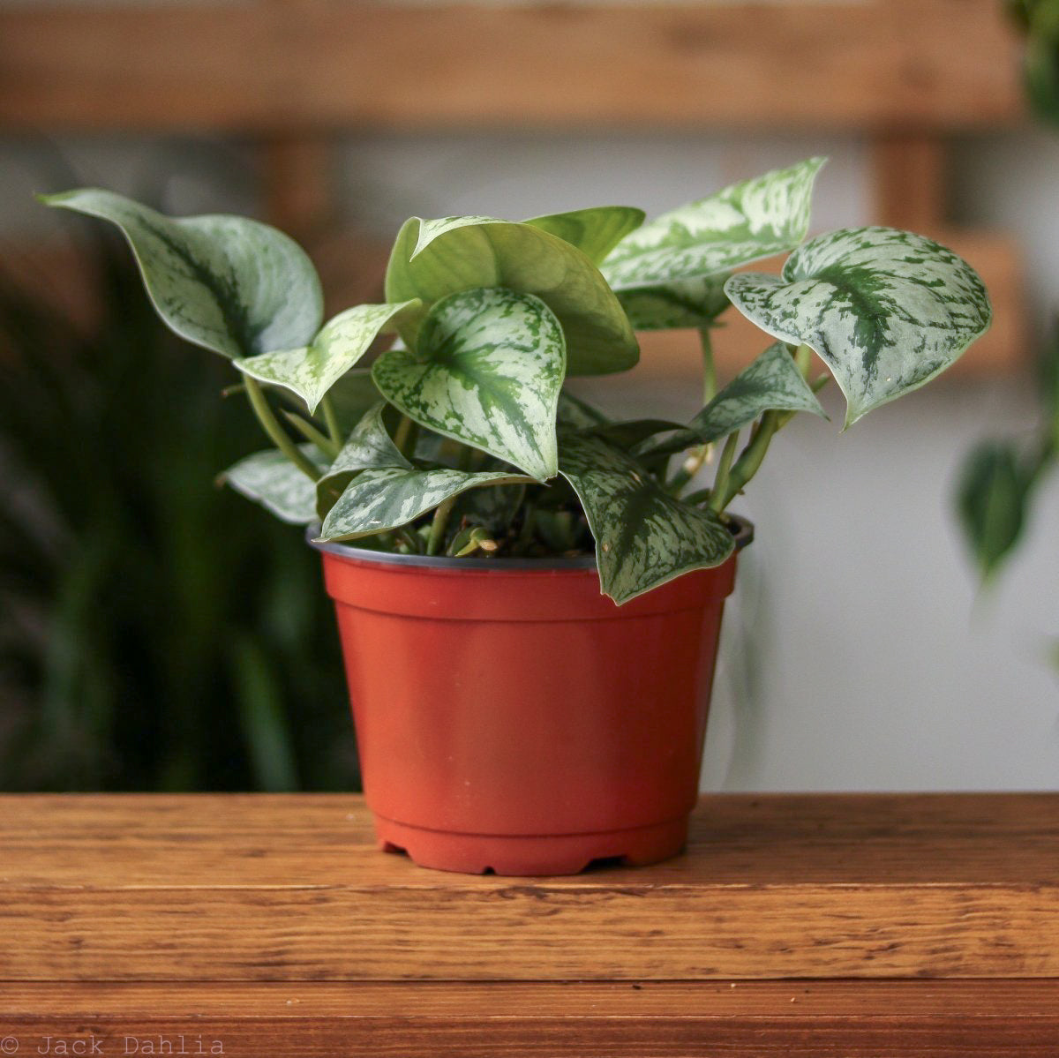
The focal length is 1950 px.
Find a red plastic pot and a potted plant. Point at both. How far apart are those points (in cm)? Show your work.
Red plastic pot: pixel (526, 709), depth: about 59.6 cm
Potted plant: pixel (534, 482), depth: about 60.7 cm
Offset across the image: about 7.0 cm
Depth offset = 60.7 - 59.6 = 1.1 cm
Total distance = sqrt(offset across the image^2 + depth offset^2) = sqrt(7.0^2 + 1.1^2) = 7.1 cm
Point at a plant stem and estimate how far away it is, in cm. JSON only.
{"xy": [747, 461], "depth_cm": 62.1}
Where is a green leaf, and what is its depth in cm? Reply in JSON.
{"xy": [215, 275], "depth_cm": 62.7}
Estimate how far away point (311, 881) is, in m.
0.602
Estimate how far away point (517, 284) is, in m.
0.583
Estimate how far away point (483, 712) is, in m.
0.599
